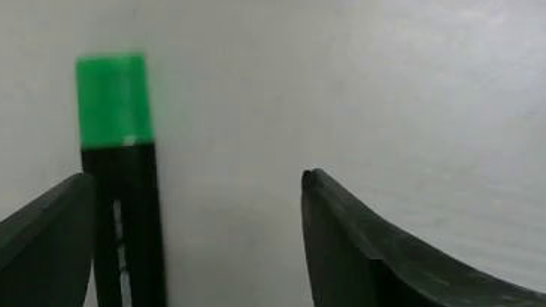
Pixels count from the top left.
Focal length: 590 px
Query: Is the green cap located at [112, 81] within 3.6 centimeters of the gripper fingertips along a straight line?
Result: no
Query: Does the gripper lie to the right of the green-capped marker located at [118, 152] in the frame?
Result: yes
